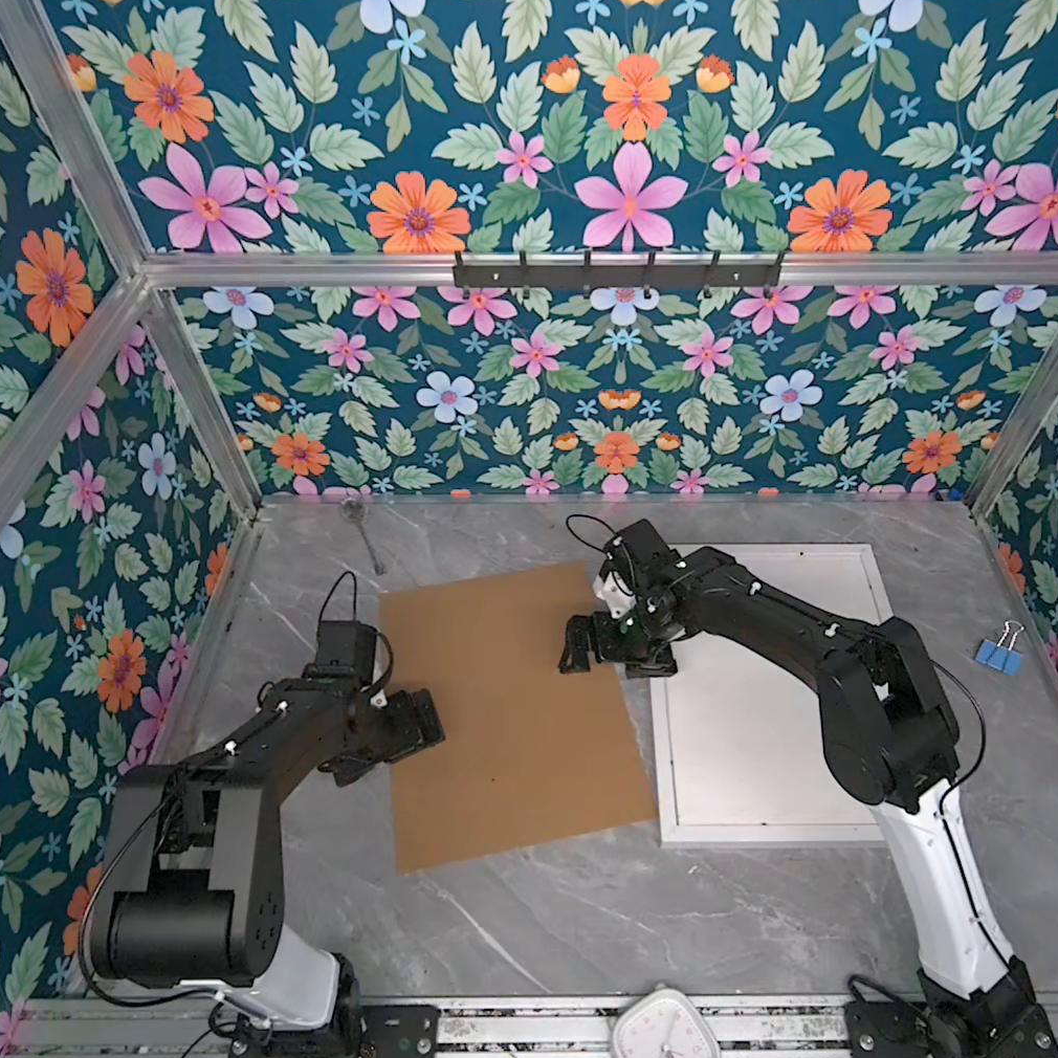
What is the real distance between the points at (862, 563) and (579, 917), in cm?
63.2
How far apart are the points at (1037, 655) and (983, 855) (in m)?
0.353
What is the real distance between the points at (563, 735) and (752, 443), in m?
0.542
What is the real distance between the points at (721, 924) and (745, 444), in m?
0.685
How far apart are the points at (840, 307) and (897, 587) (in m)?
0.401
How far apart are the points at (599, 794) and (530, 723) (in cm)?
13.4
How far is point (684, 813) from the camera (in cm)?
88.0
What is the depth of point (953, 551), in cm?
116.4
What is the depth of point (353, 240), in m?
0.929
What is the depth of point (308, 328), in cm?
102.4
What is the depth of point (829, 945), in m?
0.816
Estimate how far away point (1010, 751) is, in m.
0.964
